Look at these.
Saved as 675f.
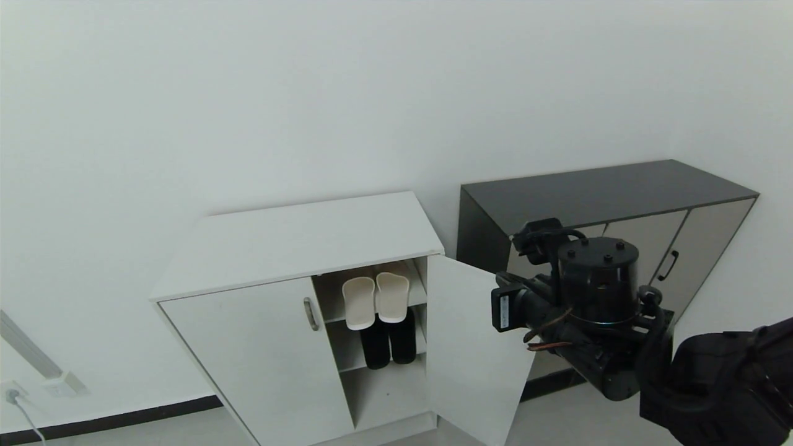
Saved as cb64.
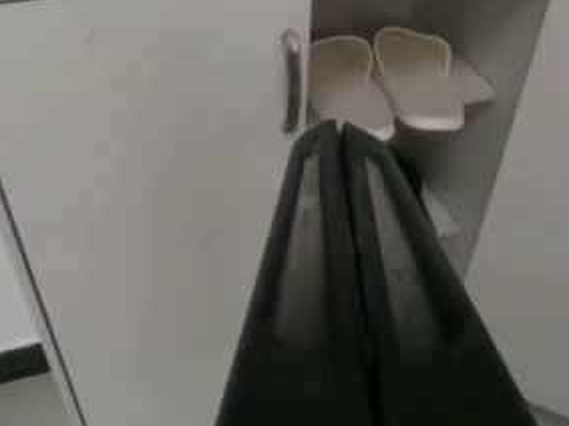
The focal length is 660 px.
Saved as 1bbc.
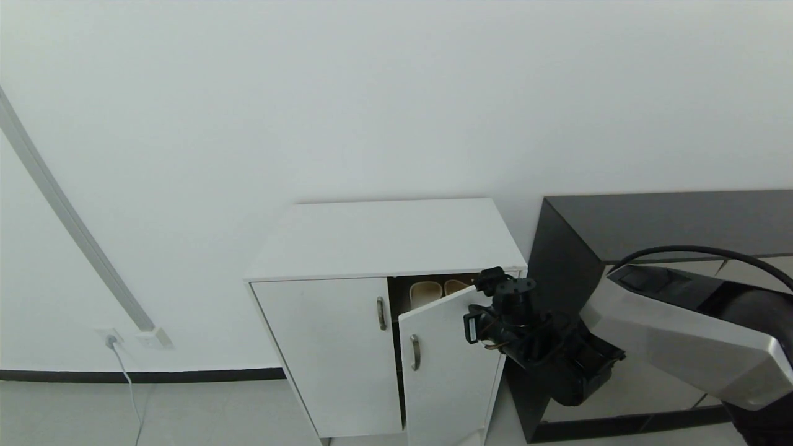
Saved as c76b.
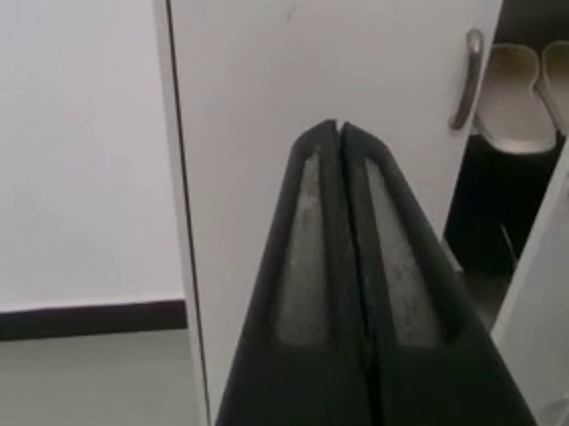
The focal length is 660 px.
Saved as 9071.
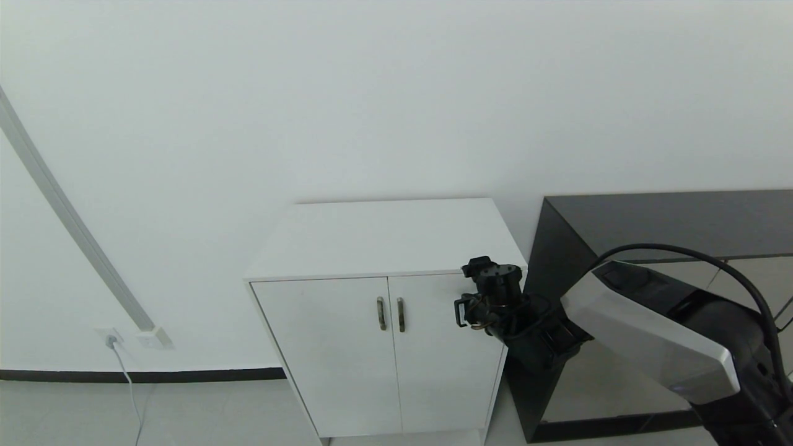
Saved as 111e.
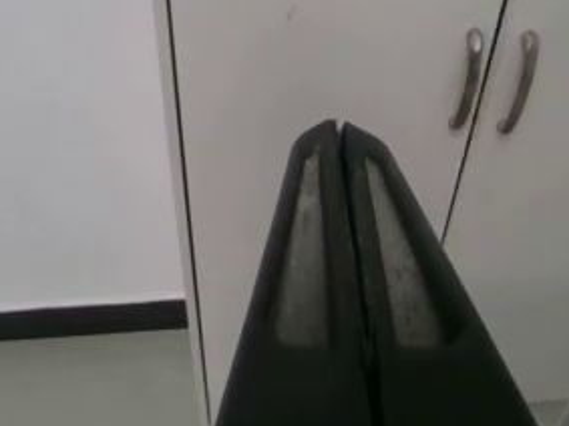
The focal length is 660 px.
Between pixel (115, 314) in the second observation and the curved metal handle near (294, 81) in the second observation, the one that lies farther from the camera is pixel (115, 314) in the second observation.
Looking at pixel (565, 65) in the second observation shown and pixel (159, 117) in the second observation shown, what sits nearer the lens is pixel (159, 117) in the second observation shown.
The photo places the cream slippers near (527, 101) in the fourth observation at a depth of 61.5 cm.
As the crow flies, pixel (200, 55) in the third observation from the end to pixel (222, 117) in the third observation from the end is 5.4 cm.
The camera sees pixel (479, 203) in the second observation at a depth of 72.1 cm.
